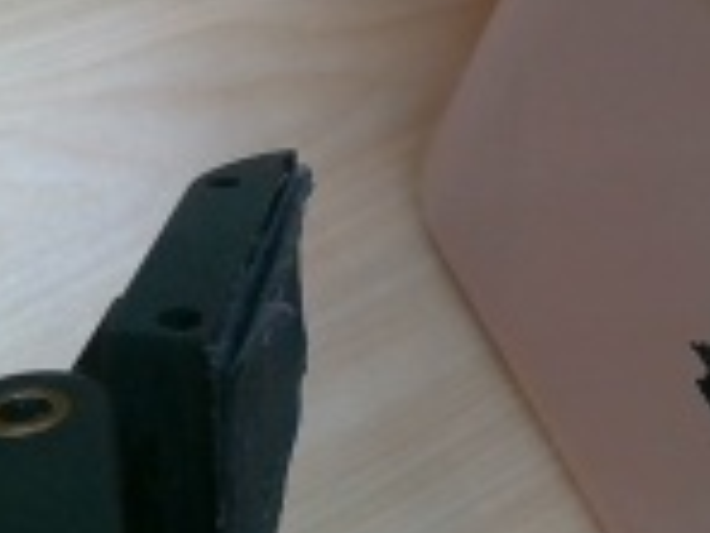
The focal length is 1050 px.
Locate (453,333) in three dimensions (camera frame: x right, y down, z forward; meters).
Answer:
(0.023, 0.015, 0.235)

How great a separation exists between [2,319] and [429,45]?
12.2cm

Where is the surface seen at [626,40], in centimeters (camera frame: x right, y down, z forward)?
(4.0, -3.3, 14.9)

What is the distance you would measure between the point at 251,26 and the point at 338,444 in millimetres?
105

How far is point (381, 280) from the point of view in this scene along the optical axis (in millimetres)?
237

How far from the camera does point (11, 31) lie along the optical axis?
243mm

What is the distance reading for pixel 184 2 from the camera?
0.836 feet

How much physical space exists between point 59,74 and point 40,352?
2.61 inches

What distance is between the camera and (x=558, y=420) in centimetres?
21.7

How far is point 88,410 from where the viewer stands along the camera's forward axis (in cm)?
7.3

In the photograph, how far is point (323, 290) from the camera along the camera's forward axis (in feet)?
0.763

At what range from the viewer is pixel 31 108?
236 mm

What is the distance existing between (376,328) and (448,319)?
0.67 inches

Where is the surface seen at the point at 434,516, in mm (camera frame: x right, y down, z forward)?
(17, 51, 219)

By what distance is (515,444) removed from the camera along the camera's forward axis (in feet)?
0.747

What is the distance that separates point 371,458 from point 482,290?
0.042 metres

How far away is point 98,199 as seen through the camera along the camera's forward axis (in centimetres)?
23.1

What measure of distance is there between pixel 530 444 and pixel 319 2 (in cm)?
12.1
